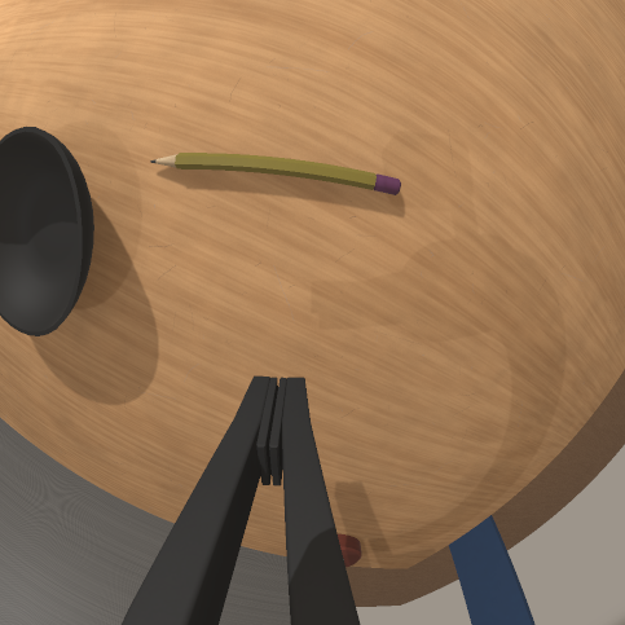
[request] Report the depth value at the pencil located at 282,168. (in centimeters) Digits only.
[reply] 13.3
[request] the bowl located at 31,230 further than 8 cm from cam
[reply] Yes.
[request] Give the depth of the spot at 386,281 relative to the camera. (in centimeters) Digits only.
[reply] 16.4
[request] Not the pixel distance, the real one: how far is the bowl located at 31,230 from the pencil located at 282,168 (centimeters)? Digits only.
[reply] 18.6
[request] Determine the distance from the spot at 309,379 to the spot at 452,97. (in centimeters) Digits only.
[reply] 19.5
[request] Which is the more distant of the spot at 42,471 and the spot at 566,443?
[reply] spot at 42,471
